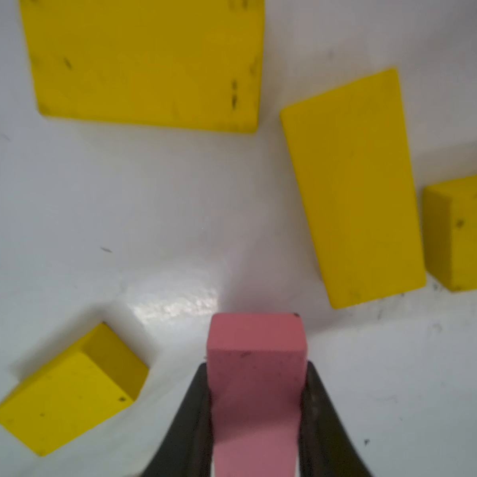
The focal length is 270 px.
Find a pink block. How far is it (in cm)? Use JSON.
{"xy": [255, 345], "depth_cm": 7.4}
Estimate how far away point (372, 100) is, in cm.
6.8
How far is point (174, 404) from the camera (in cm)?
12.6
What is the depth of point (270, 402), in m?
0.077
